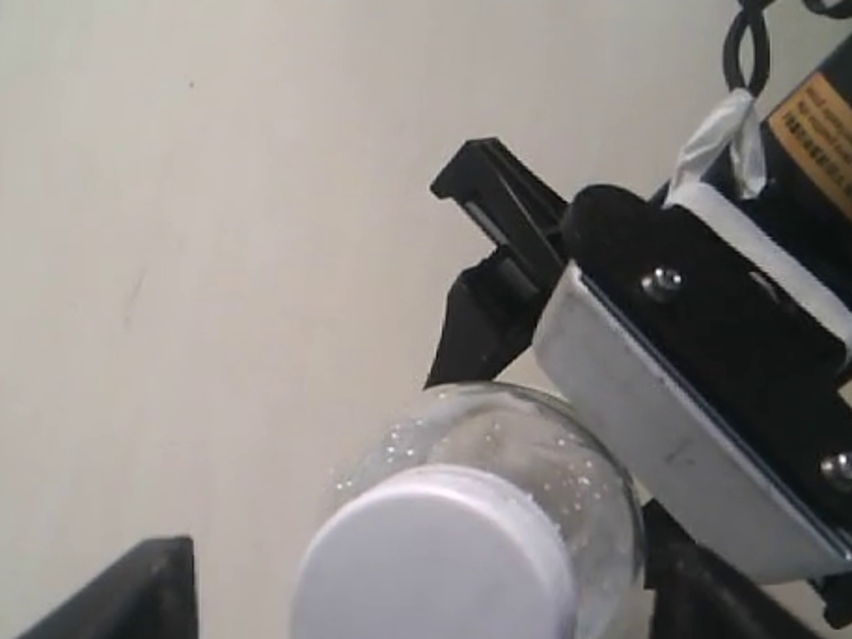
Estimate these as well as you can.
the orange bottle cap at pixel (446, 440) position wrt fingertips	no orange bottle cap visible
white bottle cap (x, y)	(429, 623)
